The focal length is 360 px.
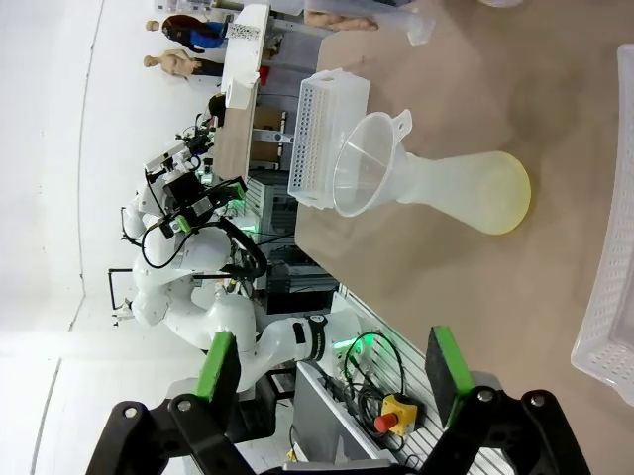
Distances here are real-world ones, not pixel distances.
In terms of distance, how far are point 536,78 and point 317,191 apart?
1.993ft

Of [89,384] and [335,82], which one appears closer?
[335,82]

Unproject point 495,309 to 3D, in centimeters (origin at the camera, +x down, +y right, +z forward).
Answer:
(8.5, 22.9, 42.3)

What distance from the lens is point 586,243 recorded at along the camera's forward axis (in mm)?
309

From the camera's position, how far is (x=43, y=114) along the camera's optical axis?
11.050ft

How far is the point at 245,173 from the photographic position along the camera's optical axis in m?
1.645

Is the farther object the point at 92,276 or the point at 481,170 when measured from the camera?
the point at 92,276

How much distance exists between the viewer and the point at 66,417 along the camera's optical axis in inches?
93.77

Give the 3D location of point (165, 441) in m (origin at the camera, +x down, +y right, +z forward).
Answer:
(0.063, -0.048, 0.096)

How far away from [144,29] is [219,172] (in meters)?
3.079

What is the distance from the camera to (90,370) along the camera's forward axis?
3.010 metres

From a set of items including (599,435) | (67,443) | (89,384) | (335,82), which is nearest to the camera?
(599,435)

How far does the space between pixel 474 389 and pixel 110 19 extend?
17.093 feet

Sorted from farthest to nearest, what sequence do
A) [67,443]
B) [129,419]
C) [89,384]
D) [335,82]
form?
[89,384] > [67,443] > [335,82] > [129,419]

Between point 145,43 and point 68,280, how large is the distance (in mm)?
3229

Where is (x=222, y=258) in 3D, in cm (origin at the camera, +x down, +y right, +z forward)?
(3.3, -19.9, 73.5)

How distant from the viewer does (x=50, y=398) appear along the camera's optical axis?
8.164ft

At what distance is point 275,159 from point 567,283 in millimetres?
3748

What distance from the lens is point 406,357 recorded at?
78.3 cm

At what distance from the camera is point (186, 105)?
4.203 metres

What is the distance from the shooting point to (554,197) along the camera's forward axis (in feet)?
1.140

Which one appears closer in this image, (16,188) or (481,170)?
(481,170)

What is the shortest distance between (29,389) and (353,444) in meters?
3.403
